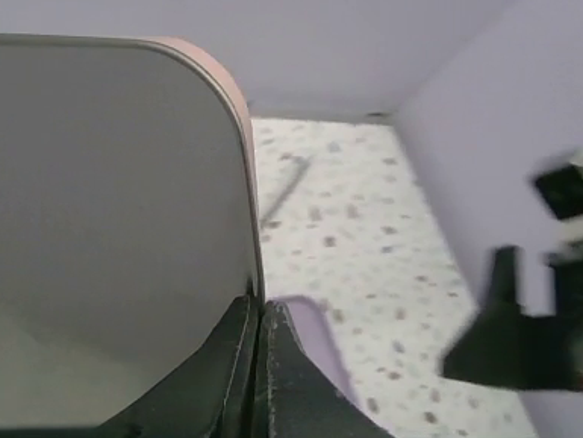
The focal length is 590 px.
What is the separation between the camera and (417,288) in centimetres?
89.5

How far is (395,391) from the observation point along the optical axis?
2.531ft

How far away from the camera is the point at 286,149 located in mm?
880

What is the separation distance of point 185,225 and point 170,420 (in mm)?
75

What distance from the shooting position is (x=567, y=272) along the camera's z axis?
398 millimetres

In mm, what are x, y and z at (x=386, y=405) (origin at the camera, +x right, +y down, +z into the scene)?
(121, 237, 753)

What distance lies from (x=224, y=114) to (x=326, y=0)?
65.1cm

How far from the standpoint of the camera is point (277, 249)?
2.546 ft

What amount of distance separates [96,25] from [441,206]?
658 millimetres

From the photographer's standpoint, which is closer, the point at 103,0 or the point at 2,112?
the point at 2,112

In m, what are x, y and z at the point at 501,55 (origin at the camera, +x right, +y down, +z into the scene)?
(0.337, -0.262, 0.936)

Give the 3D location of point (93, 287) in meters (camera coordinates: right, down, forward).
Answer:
(-0.054, 0.019, 0.161)

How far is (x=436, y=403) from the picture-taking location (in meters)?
0.80

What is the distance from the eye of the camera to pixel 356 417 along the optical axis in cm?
7.5

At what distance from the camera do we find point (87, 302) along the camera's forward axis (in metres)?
0.16

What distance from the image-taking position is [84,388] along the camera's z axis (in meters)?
0.18

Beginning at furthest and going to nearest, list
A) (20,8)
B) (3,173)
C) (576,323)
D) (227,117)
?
1. (20,8)
2. (576,323)
3. (3,173)
4. (227,117)

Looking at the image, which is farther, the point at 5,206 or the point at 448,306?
the point at 448,306

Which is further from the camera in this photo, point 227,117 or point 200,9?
point 200,9

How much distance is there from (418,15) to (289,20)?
0.21m

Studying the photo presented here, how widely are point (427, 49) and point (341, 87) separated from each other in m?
0.15

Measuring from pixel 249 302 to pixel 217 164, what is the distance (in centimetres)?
3.2

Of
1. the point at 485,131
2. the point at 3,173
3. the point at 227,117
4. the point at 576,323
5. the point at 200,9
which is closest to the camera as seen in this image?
the point at 227,117
